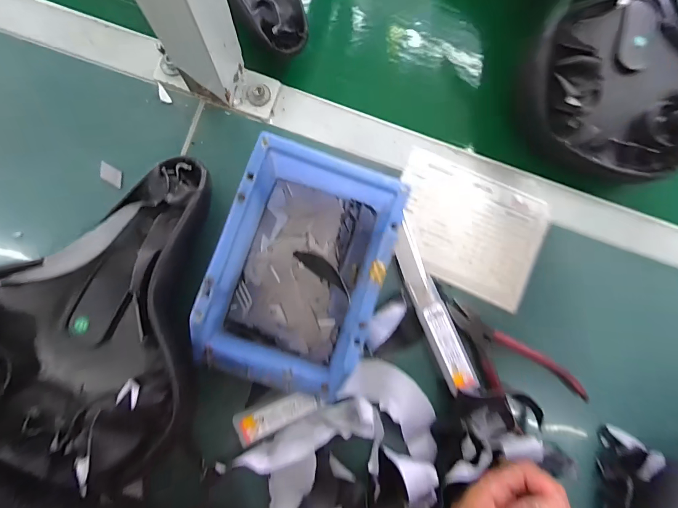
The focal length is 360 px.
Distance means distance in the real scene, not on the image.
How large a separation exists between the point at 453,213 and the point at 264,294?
0.624 feet

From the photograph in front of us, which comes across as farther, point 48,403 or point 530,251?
point 530,251

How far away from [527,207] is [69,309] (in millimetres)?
395

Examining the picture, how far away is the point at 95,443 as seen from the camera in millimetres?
232

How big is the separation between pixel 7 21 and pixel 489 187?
0.466m

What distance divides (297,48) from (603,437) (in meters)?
0.455

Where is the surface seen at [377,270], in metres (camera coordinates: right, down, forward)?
(0.027, 0.012, 0.256)

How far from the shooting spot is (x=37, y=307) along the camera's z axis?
0.856 ft

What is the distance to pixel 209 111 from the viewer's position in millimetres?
325

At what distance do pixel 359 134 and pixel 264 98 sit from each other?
94mm

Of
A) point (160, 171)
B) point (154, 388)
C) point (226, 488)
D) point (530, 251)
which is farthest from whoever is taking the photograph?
point (530, 251)

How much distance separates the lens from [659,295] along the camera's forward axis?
0.363 meters

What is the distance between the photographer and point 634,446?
33.4cm

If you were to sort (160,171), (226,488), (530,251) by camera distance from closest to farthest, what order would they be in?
(160,171) → (226,488) → (530,251)

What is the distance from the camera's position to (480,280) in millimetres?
342

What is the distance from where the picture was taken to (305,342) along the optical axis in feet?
1.027

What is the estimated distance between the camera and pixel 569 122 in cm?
31.8

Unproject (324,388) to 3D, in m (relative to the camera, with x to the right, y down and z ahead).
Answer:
(-0.011, 0.104, 0.278)

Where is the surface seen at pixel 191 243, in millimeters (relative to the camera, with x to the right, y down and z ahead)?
(-120, -8, 296)

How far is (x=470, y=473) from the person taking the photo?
0.296m

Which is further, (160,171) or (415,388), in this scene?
(415,388)

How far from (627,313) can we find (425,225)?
23.6 cm
